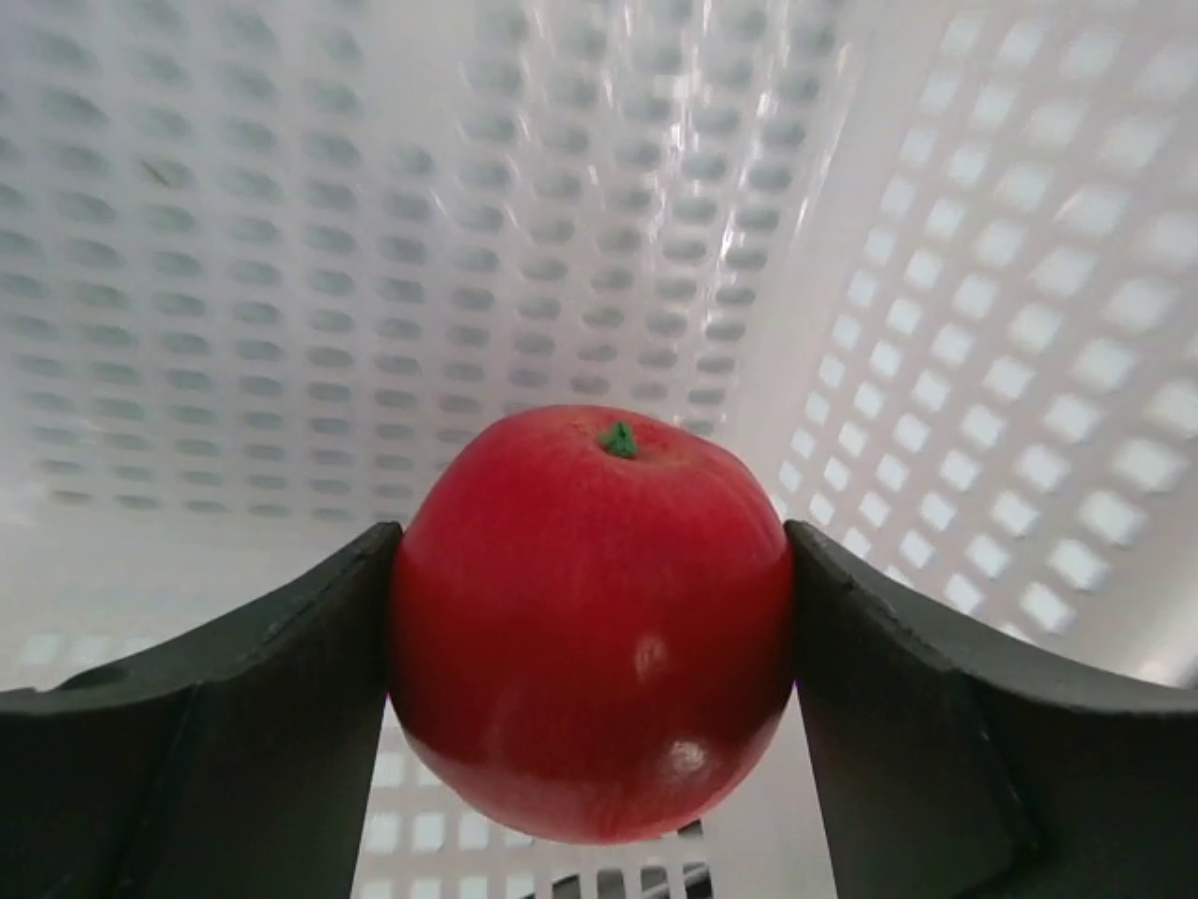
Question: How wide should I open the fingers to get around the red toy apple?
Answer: ~6.6 cm

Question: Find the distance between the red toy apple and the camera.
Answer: ~10.4 cm

